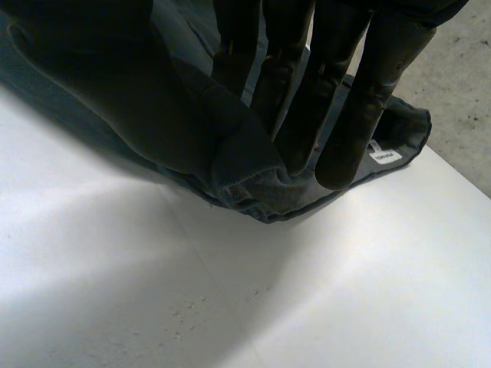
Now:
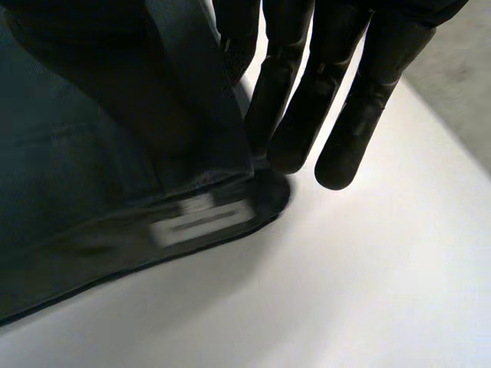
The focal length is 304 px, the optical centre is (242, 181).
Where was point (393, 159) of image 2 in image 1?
[426, 208]
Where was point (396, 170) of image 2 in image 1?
[433, 221]
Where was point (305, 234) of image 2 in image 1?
[348, 305]
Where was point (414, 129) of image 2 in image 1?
[438, 178]
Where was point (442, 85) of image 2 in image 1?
[453, 134]
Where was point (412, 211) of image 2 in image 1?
[465, 270]
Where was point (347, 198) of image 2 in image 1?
[389, 255]
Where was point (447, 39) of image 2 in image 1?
[451, 89]
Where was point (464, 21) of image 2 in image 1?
[466, 72]
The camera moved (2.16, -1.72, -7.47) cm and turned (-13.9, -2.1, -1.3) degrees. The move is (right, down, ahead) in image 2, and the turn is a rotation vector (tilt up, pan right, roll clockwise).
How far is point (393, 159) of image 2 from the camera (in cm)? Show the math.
Same point in image 1: (426, 208)
Lens distortion: small
With the camera's turn undone = (426, 208) rotated by (13.9, 2.1, 1.3) degrees = (443, 138)
Shift in x = 443 - 393 = 50 px
Pixels from centre = 443 - 242 = 201 px
Depth = (focal length * move right - pixels from centre * move ahead) / shift = (304 * 2.16 - 201 * (-7.47)) / 50 = (656.64 - (-1501.47)) / 50 = 2158.11 / 50 = 43.2 cm
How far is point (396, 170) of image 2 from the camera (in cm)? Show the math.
Same point in image 1: (433, 221)
Lens distortion: small
With the camera's turn undone = (433, 221) rotated by (13.9, 2.1, 1.3) degrees = (448, 152)
Shift in x = 448 - 396 = 52 px
Pixels from centre = 448 - 242 = 206 px
Depth = (focal length * move right - pixels from centre * move ahead) / shift = (304 * 2.16 - 206 * (-7.47)) / 52 = (656.64 - (-1538.82)) / 52 = 2195.46 / 52 = 42.2 cm
